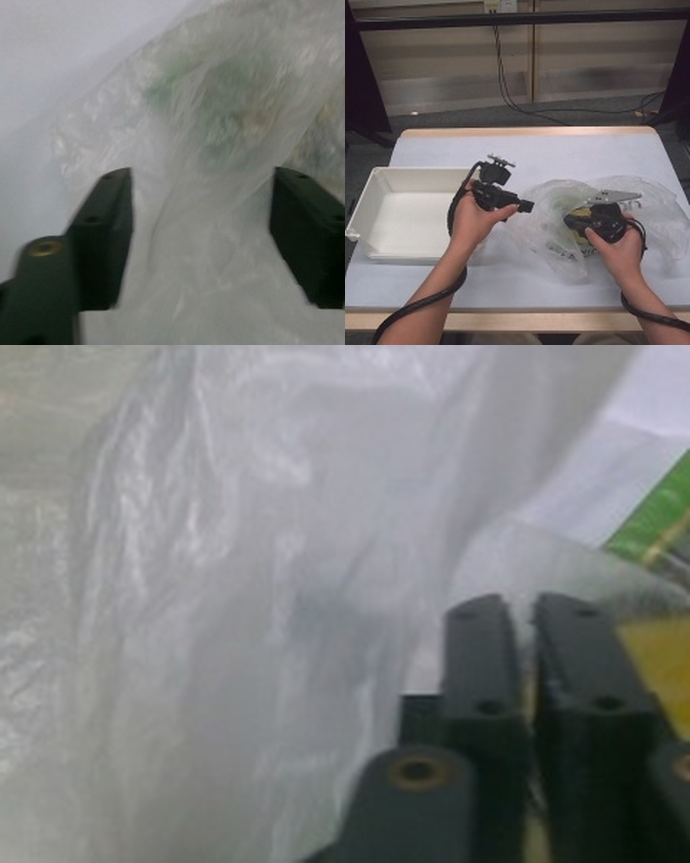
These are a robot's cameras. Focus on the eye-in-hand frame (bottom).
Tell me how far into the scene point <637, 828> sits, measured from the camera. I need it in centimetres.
7.2 cm, roughly.
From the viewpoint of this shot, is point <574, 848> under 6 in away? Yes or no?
yes
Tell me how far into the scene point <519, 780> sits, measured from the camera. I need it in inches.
Looks like 3.1 in.
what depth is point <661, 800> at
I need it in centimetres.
Approximately 6.1 cm.
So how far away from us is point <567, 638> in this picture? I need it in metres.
0.097 m.
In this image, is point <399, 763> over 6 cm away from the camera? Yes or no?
yes
